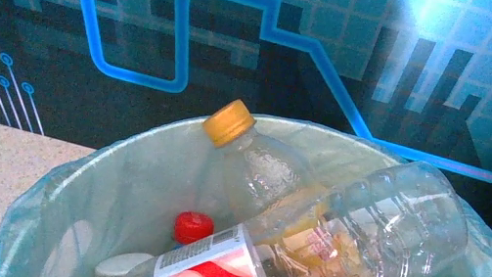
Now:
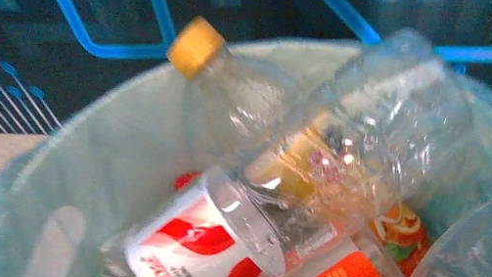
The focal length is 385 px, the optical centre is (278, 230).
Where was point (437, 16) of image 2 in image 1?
[418, 124]
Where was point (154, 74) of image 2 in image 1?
[191, 122]
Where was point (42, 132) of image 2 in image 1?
[19, 127]
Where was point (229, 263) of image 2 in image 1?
out of view
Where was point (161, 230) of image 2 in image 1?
[194, 268]
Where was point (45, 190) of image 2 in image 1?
[73, 203]
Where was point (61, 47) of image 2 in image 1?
[70, 55]
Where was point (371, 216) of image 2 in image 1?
out of view
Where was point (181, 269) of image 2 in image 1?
out of view
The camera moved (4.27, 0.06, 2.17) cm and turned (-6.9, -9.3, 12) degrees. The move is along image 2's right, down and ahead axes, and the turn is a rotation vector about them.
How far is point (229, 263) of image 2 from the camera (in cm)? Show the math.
Same point in image 1: out of view, so can't triangulate
Estimated depth ≈ 16.3 cm
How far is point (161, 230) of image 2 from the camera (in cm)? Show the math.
Same point in image 1: (194, 268)
Lens distortion: small
With the camera's turn undone = (194, 268) rotated by (6.9, 9.3, -12) degrees = (262, 231)
Parallax in x = 262 − 161 = 101 px
Pixels from centre = 262 − 278 = -16 px
Depth = (focal length × move right − pixels from centre × move ahead) ÷ parallax = (385 × 4.27 − (-16) × 2.17) ÷ 101 = (1643.95 − (-34.72)) ÷ 101 = 1678.67 ÷ 101 = 16.6 cm
